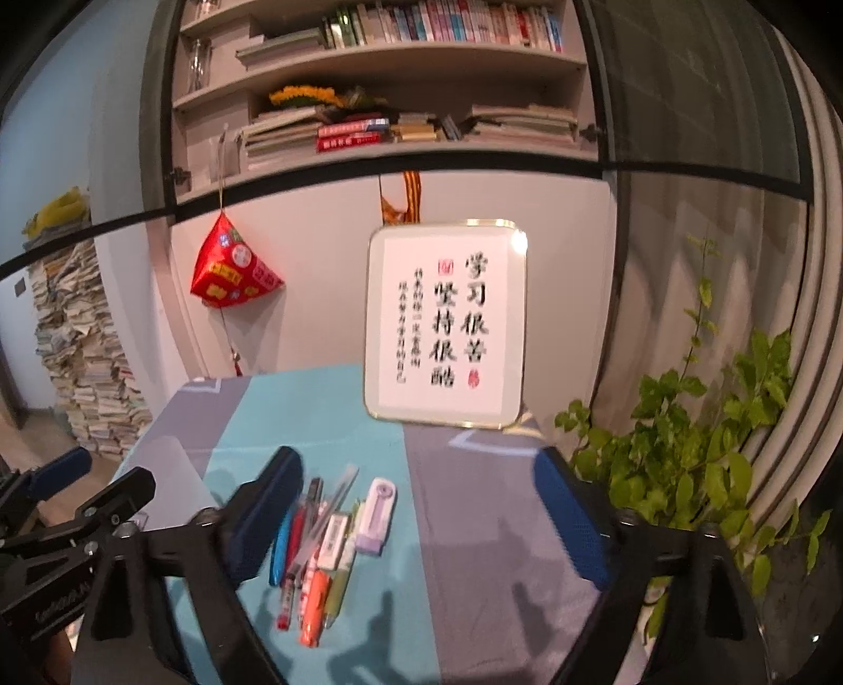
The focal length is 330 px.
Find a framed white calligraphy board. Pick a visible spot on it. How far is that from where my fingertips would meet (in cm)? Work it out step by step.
Where the fingertips would meet: pixel (421, 449), depth: about 12.9 cm
Framed white calligraphy board: pixel (446, 298), depth: about 37.1 cm
Ahead = object depth - fingertip depth = 37.1 - 12.9 = 24.2 cm
Right of the fingertips: about 3.1 cm
Down from the fingertips: about -10.8 cm
Distance = sqrt(ahead^2 + right^2 + down^2) = sqrt(24.2^2 + 3.1^2 + (-10.8)^2) = 26.7 cm
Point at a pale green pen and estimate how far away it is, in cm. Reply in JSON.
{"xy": [346, 560], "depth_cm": 22.7}
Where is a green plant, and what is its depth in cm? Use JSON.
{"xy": [680, 469], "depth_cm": 38.7}
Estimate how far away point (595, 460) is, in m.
0.525
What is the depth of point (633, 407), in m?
0.744
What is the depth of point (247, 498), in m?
0.076
